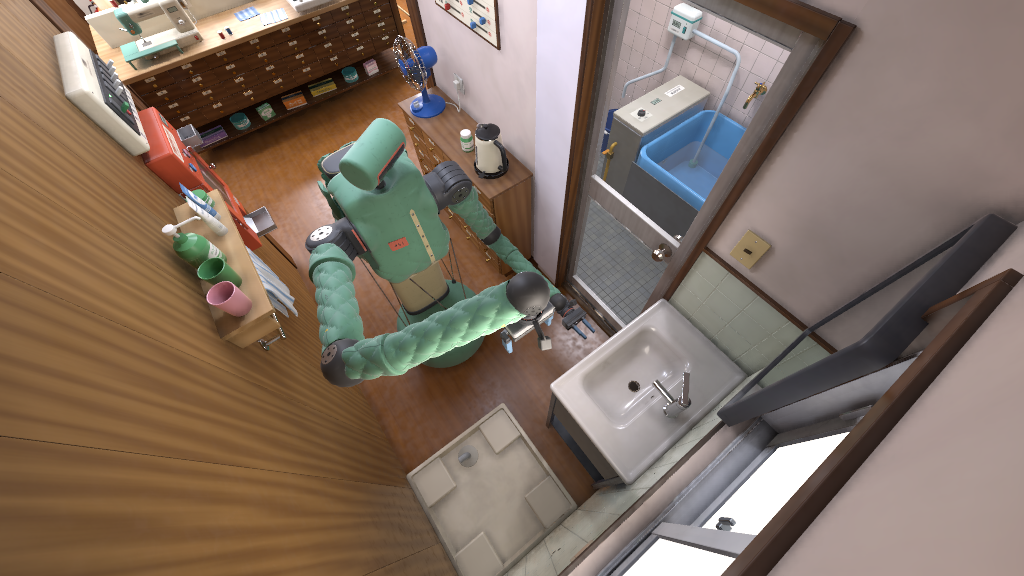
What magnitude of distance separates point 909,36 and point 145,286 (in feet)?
5.179

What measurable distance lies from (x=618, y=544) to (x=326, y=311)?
35.49 inches

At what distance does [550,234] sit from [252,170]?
273.7cm

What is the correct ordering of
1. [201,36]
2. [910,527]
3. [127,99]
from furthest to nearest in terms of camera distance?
1. [201,36]
2. [127,99]
3. [910,527]

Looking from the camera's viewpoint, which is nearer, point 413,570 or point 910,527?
point 910,527

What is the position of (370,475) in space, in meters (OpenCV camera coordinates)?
(-0.558, 0.739, 1.498)

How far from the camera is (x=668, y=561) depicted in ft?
2.179

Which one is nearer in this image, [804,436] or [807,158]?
[804,436]

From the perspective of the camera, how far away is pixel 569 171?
1.648 metres

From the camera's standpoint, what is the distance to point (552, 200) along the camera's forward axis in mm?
1919

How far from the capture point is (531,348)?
2.337 m

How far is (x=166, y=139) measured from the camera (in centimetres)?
136.7

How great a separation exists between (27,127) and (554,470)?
217.5 centimetres

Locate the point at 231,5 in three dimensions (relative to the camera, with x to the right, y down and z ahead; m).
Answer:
(-2.219, -2.235, 3.007)

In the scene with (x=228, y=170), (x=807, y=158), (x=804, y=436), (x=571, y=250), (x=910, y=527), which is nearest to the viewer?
(x=910, y=527)

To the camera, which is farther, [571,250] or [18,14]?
[571,250]

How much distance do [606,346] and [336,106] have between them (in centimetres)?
353.5

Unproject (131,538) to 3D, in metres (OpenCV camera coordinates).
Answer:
(-0.502, 0.330, 0.501)

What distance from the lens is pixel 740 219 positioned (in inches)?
42.76

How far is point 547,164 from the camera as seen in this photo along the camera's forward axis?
1770 mm

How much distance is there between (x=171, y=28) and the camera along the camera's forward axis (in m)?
2.897

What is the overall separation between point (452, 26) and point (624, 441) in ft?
6.464

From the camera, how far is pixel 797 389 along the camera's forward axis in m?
0.686
